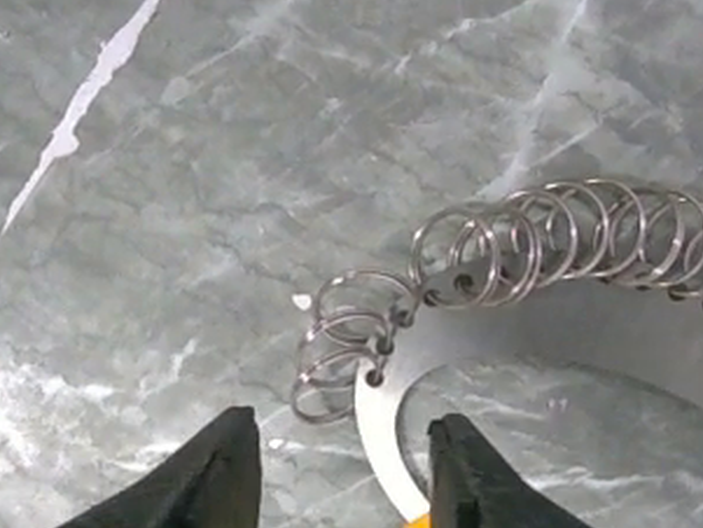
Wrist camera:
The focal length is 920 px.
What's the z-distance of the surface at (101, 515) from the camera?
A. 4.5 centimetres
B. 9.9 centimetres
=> B.
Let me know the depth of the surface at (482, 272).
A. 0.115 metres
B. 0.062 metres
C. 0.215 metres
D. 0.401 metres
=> C.
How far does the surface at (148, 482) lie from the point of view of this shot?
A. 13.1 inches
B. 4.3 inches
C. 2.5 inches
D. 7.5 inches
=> B.
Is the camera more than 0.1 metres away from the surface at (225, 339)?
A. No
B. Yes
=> B.
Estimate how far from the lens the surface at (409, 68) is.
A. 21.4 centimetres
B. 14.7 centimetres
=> A.
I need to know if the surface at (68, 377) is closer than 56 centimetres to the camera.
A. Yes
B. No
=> A.
